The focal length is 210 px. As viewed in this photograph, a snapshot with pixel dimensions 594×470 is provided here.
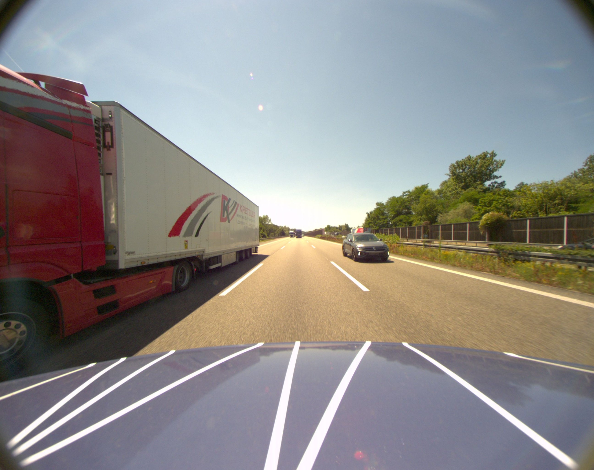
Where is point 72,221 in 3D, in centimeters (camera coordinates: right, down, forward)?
(-331, -23, 306)

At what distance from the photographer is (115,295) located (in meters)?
4.10

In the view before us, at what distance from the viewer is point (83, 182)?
3.24 meters

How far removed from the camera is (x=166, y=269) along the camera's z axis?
19.2 feet

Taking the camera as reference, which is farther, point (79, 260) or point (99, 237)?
point (99, 237)

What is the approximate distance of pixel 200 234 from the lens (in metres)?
6.83

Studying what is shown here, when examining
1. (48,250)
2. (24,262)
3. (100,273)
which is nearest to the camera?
(24,262)

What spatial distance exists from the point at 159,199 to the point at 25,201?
241 cm

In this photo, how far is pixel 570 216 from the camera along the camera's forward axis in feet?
72.1

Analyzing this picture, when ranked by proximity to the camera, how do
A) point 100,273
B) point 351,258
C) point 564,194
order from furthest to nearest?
point 564,194, point 351,258, point 100,273

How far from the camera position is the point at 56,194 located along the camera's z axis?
2.88 m

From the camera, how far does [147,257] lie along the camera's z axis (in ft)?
14.6

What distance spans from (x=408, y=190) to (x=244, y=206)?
67158 mm

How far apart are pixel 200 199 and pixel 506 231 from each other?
39.8 metres

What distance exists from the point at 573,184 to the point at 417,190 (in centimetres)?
3558

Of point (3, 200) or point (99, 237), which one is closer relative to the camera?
point (3, 200)

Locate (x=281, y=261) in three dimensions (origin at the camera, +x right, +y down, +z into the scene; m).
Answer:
(-1.04, 1.48, 13.04)

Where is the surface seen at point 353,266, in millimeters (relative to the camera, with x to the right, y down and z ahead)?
(2729, 1417, 10340)

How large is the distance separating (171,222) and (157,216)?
1.69ft

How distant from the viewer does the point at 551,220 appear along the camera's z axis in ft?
77.8

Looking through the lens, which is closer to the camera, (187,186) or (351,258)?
(187,186)

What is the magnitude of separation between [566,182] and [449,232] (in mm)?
15312

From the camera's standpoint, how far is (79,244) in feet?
10.3
